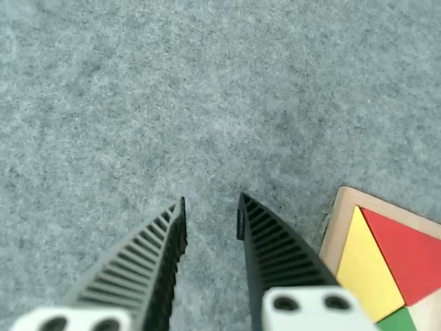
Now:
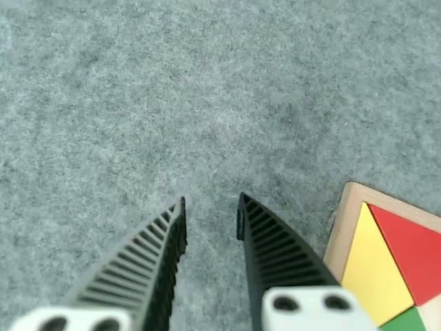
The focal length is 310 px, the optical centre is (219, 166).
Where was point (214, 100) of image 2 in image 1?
[212, 107]
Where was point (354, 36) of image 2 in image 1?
[348, 45]
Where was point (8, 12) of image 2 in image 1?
[13, 23]
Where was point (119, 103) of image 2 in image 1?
[120, 110]
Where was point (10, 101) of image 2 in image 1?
[16, 109]
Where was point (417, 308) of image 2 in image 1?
[408, 308]
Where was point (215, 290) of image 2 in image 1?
[213, 291]
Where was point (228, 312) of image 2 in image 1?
[225, 312]
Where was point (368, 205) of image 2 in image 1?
[361, 208]
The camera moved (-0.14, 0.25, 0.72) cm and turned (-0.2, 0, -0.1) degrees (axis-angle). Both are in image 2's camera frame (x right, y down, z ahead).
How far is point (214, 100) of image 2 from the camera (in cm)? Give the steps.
Match in image 1: (212, 107)
Lens distortion: small
Corrected for the turn = (212, 107) rotated by (0.2, 0, 0.1) degrees = (212, 106)
Shift in y = 106 − 100 = 6 px, too small to triangulate
Estimated depth ≈ 20.1 cm
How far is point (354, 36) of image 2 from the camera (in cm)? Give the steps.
Match in image 1: (348, 45)
Lens distortion: small
Corrected for the turn = (348, 45) rotated by (0.2, 0, 0.1) degrees = (348, 44)
Shift in y = 44 − 36 = 8 px, too small to triangulate
Estimated depth ≈ 22.9 cm
